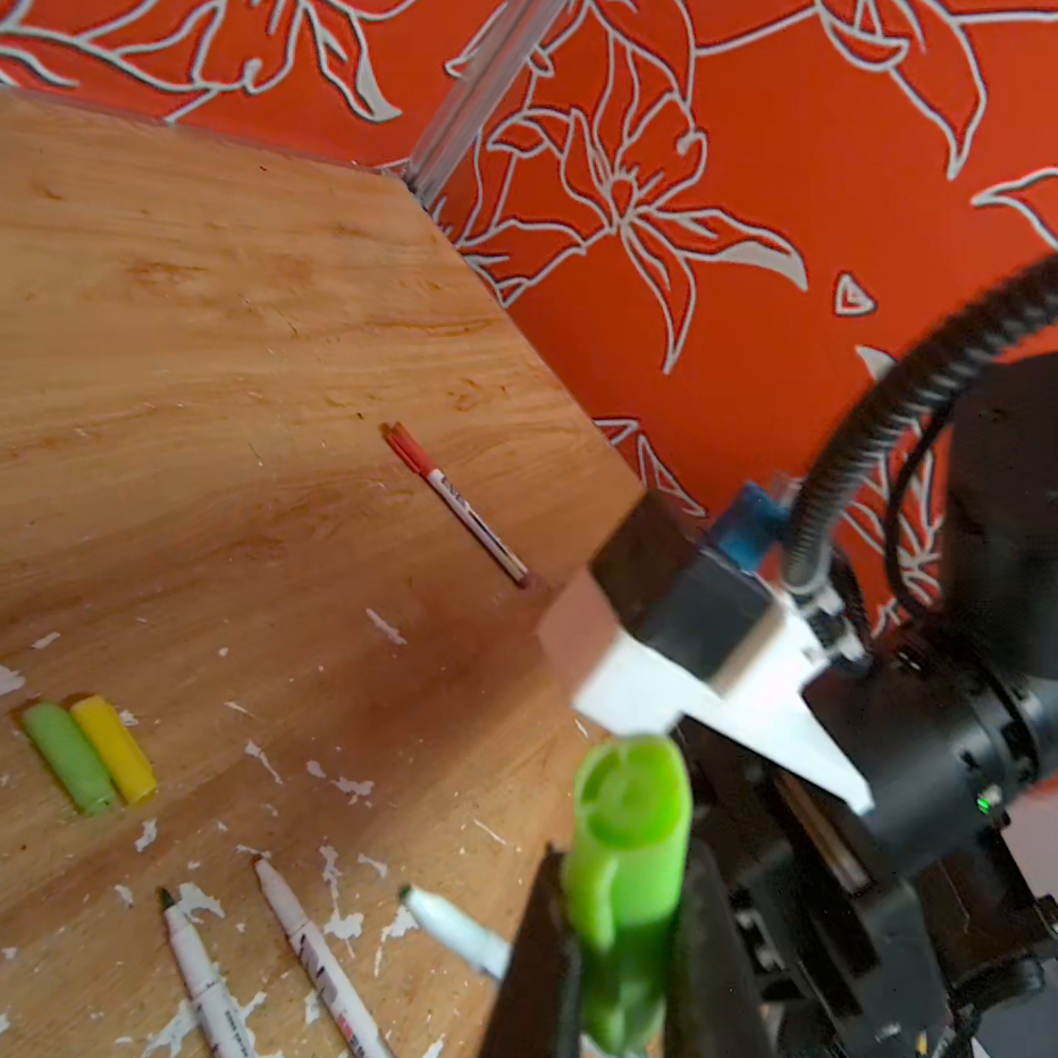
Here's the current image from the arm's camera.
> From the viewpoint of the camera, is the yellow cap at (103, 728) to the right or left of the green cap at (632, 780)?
left
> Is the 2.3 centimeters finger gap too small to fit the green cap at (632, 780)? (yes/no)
No.
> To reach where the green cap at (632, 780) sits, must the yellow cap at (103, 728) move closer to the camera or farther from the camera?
closer
